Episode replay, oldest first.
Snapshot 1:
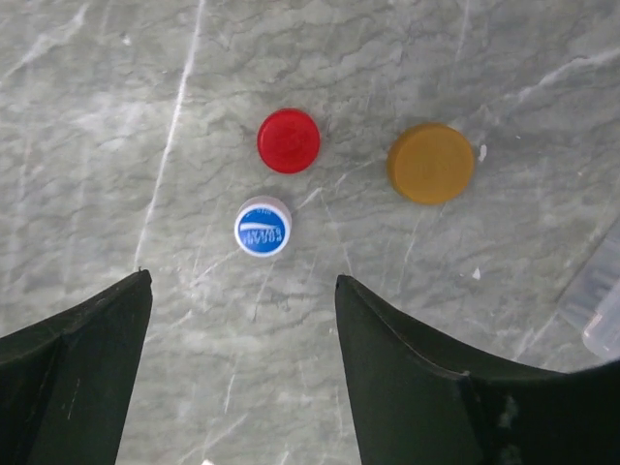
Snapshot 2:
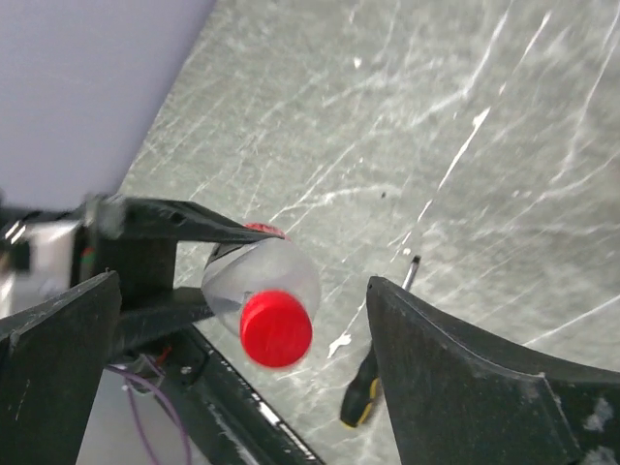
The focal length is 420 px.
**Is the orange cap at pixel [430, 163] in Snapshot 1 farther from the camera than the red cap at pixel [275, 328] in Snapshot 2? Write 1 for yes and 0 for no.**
1

